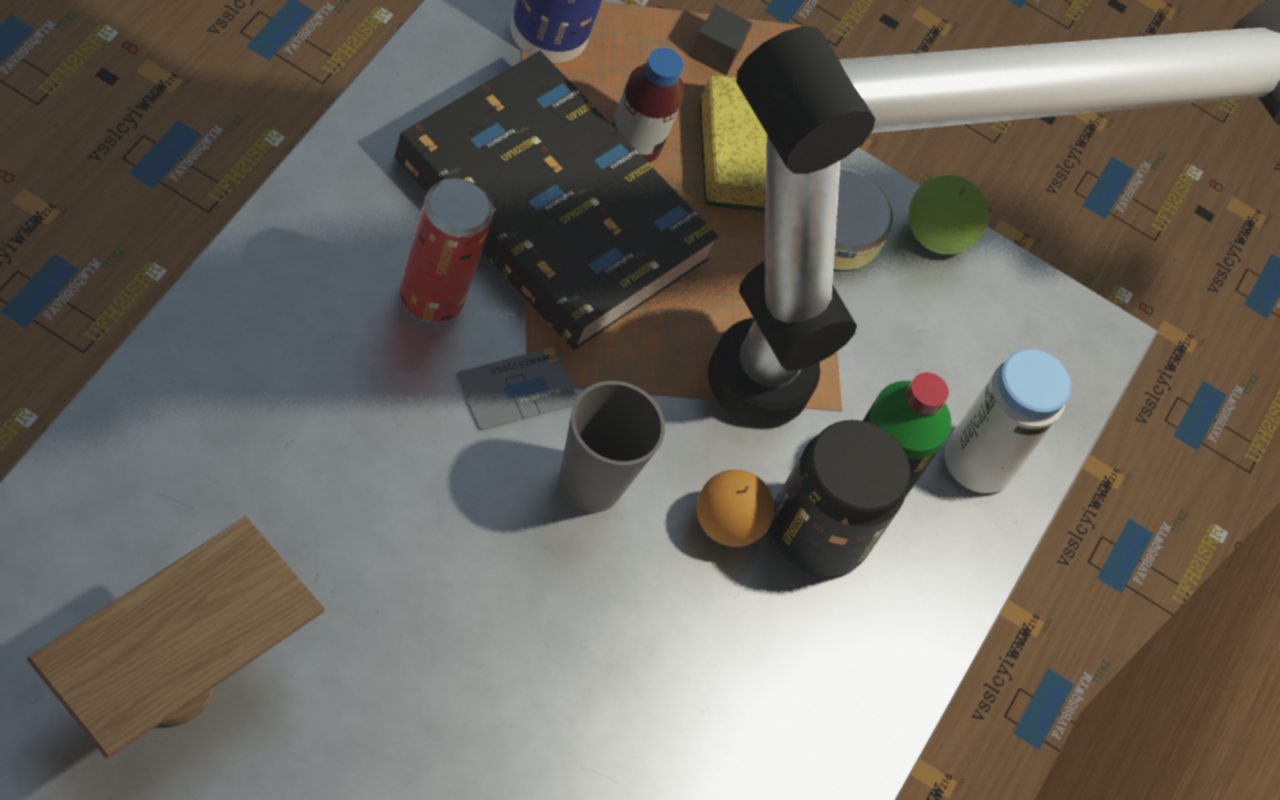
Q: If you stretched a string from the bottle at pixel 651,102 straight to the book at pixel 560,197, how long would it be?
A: 0.11 m.
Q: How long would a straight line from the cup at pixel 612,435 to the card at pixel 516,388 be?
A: 0.09 m.
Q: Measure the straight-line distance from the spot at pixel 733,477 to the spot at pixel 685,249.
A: 0.22 m.
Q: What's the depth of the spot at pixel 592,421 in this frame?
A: 1.98 m.
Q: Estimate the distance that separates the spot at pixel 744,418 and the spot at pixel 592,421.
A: 0.15 m.
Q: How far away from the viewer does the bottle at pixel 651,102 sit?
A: 2.10 m.
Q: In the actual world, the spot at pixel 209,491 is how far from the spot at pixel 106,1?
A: 1.12 m.
